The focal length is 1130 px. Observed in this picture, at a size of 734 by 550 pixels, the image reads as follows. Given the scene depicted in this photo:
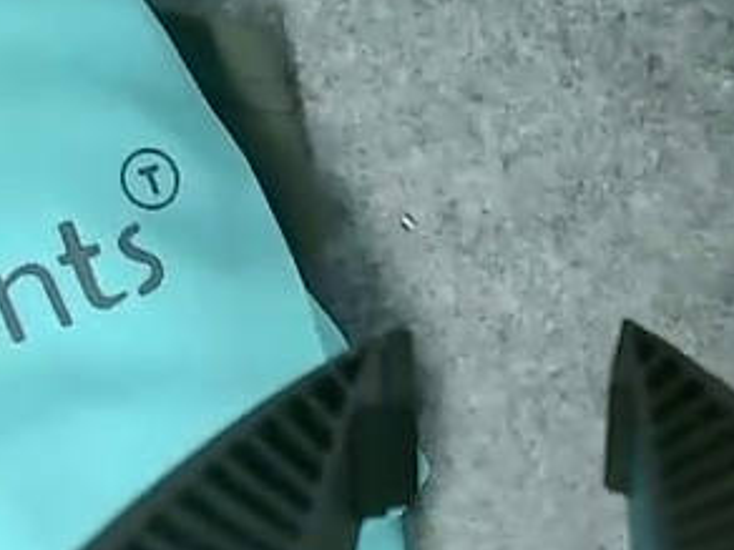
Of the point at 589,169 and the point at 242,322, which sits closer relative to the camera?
the point at 242,322

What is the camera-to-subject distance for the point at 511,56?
0.798 ft

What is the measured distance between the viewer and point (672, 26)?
0.24 m

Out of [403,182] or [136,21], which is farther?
[403,182]

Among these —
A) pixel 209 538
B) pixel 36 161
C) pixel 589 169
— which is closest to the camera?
pixel 209 538

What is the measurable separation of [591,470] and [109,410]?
109 millimetres

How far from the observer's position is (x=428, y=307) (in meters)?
0.26

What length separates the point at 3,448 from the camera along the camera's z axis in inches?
8.51

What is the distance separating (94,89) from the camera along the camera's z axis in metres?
0.21

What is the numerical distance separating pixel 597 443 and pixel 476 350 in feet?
0.11

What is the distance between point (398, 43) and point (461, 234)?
0.04m

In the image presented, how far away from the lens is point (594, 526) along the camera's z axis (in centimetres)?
26.3

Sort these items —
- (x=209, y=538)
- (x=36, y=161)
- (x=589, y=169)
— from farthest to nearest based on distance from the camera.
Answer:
(x=589, y=169) > (x=36, y=161) > (x=209, y=538)

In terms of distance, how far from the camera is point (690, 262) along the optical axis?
0.809ft

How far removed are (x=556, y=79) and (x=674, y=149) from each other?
30mm

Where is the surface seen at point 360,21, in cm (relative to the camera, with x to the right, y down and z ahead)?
(-0.2, -5.6, 24.8)

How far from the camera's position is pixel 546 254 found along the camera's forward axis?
0.25 meters

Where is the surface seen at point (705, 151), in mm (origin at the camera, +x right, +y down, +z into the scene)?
(74, -27, 241)

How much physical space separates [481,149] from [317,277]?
0.156 ft

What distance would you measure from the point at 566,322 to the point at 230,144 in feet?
0.28

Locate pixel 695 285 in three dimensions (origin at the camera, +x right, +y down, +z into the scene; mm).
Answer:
(73, 2, 247)

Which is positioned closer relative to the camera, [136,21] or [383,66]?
[136,21]

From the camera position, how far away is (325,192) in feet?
0.84
